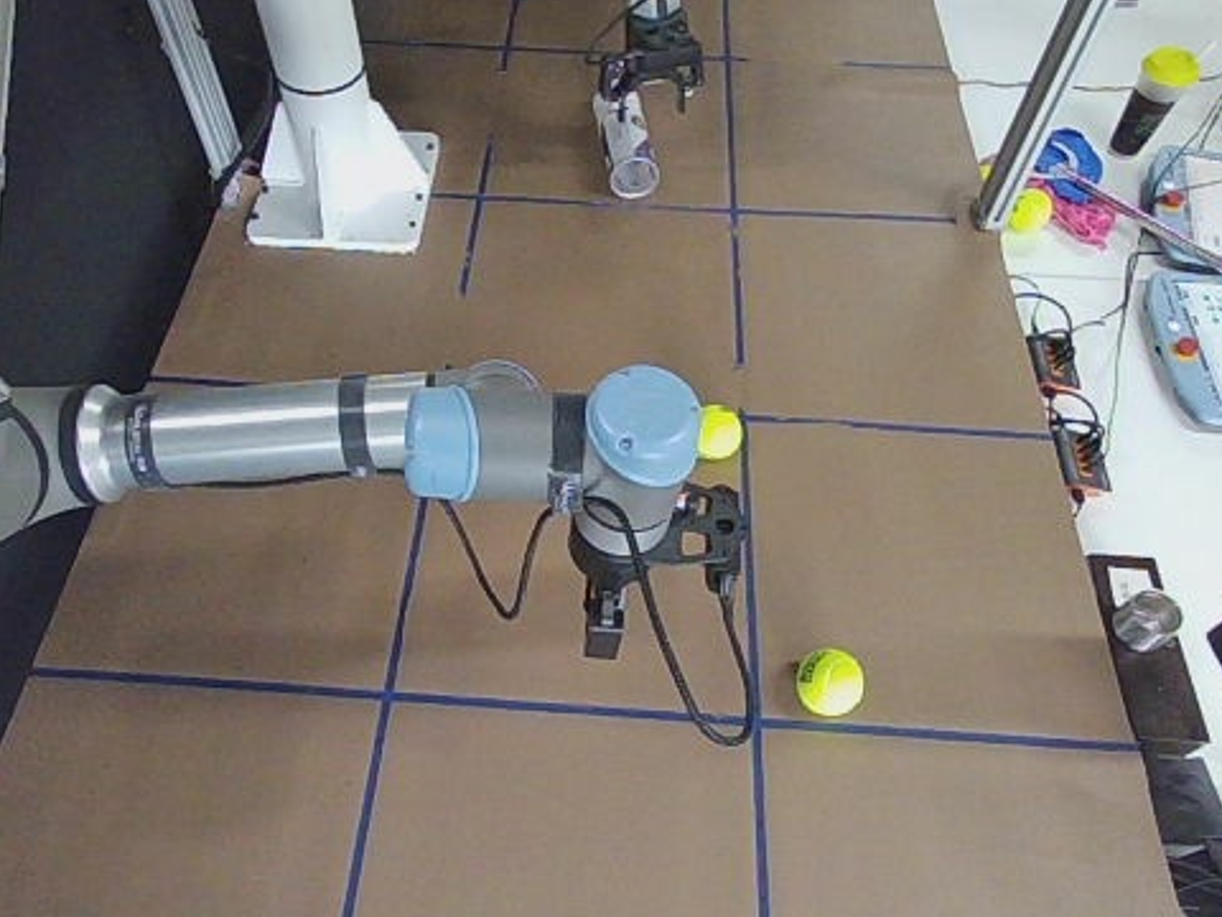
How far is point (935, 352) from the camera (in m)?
1.300
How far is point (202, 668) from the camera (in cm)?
103.9
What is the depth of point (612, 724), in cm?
100.7
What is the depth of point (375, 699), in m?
1.017
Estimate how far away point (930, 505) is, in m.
1.159
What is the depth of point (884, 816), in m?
0.951
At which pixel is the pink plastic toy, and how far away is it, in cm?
(1075, 215), 157.3 cm
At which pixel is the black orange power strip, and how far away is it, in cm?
(1083, 457), 128.1 cm
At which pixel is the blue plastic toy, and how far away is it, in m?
(1070, 151), 1.684 m
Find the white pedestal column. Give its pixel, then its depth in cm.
(334, 174), 136.9 cm
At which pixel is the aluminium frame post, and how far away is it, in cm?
(1093, 8), 113.6 cm
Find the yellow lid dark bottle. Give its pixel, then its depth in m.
(1162, 77), 1.568 m
